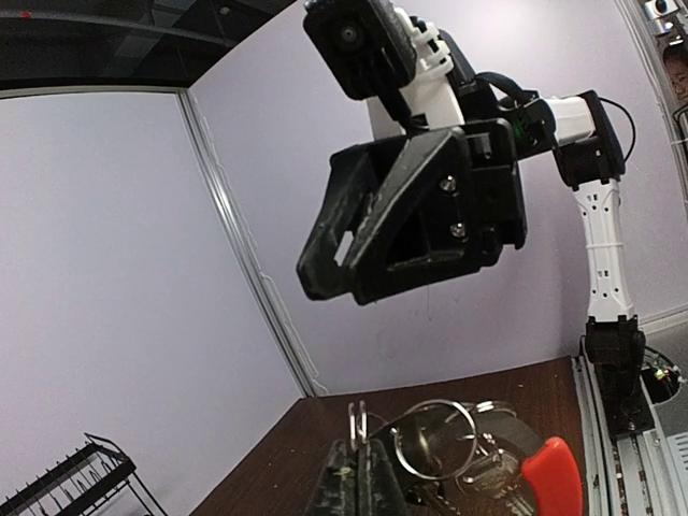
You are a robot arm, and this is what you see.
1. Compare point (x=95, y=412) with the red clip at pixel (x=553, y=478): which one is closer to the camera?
red clip at pixel (x=553, y=478)
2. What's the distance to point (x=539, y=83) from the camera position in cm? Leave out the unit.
54
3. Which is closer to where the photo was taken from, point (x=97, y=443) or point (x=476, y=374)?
point (x=97, y=443)
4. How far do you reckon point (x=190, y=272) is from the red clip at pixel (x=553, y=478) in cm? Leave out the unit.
84
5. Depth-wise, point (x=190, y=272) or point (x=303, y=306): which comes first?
point (x=190, y=272)
